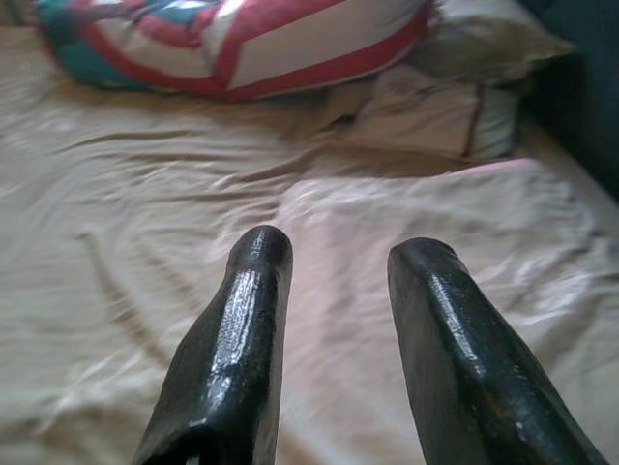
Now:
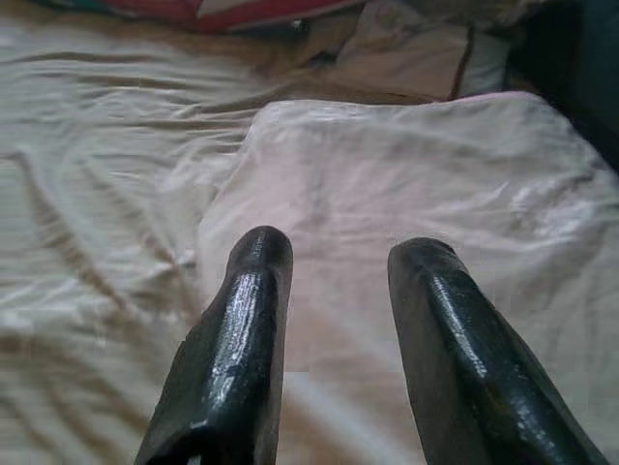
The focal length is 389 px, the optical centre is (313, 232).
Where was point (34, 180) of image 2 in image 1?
[100, 259]
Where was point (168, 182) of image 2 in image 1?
[212, 253]
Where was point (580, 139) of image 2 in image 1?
[580, 206]
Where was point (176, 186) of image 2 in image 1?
[219, 257]
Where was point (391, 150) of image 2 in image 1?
[406, 227]
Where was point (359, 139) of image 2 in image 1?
[378, 218]
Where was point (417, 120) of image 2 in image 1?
[429, 193]
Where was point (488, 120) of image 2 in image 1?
[494, 192]
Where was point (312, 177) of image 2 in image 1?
[339, 259]
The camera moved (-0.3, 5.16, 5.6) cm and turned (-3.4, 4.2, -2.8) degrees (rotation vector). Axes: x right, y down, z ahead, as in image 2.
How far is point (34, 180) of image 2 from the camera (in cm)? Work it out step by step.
Match in image 1: (100, 259)
Lens distortion: small
Without the rotation = (100, 259) rotated by (3.4, -4.2, 2.8) degrees = (61, 225)
Disparity in y = 225 - 180 = 45 px
Pixels from centre = 225 - 232 = -7 px
Depth = (focal length * move down - pixels from centre * move ahead) / disparity = (389 * 5.16 - (-7) * 5.6) / 45 = (2007.24 - (-39.2)) / 45 = 2046.44 / 45 = 45.5 cm
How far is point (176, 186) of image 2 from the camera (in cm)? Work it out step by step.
Match in image 1: (219, 257)
Lens distortion: small
Without the rotation = (219, 257) rotated by (3.4, -4.2, 2.8) degrees = (188, 229)
Disparity in y = 229 - 186 = 43 px
Pixels from centre = 229 - 232 = -3 px
Depth = (focal length * move down - pixels from centre * move ahead) / disparity = (389 * 5.16 - (-3) * 5.6) / 43 = (2007.24 - (-16.8)) / 43 = 2024.04 / 43 = 47.1 cm
